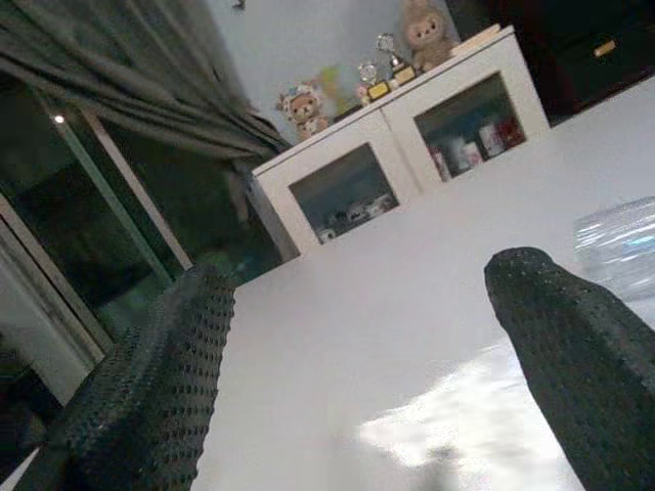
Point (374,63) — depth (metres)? 1.206 m
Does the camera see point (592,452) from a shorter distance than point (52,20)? yep
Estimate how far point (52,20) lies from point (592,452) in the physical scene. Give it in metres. 1.501 m
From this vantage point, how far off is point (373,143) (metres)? 1.005 m
